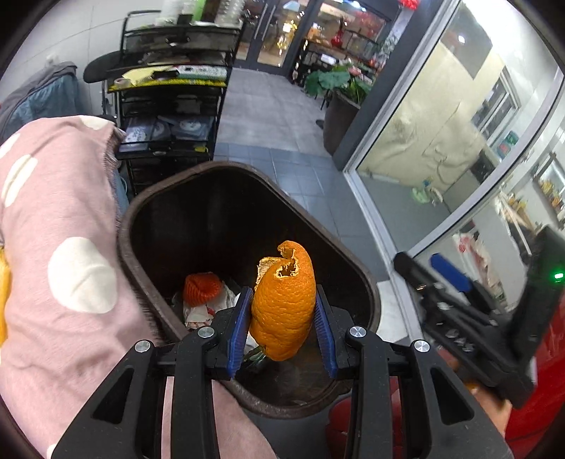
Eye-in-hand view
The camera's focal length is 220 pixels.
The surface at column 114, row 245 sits one hundred seventy millimetres from the camera.
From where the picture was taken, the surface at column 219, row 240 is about three hundred ninety-five millimetres away.
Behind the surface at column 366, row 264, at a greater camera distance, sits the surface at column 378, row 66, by one thousand six hundred forty-four millimetres.
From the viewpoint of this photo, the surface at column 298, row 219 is two hundred eighty-one millimetres away.
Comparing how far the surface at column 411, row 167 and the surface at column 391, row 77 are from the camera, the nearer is the surface at column 391, row 77.
